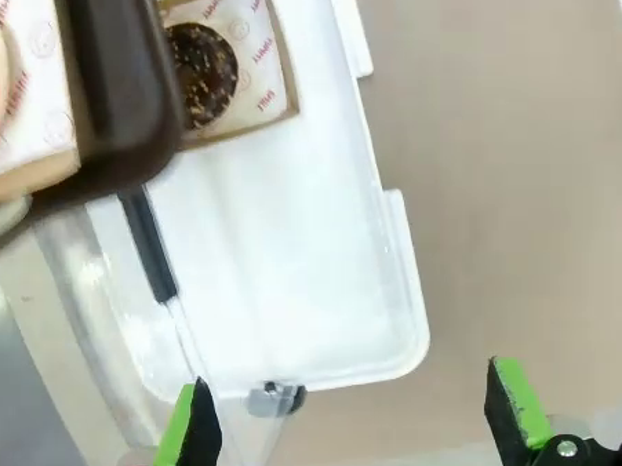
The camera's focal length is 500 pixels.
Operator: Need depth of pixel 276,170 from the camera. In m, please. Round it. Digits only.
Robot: 0.44
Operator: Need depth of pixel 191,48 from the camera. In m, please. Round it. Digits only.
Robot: 0.39
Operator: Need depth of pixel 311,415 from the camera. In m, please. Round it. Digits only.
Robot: 0.52
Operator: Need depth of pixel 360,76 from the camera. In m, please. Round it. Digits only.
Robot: 0.41
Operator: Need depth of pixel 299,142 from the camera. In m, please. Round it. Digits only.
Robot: 0.43
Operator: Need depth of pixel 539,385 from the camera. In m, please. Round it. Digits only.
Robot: 0.48
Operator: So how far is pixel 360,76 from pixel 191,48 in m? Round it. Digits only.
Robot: 0.15
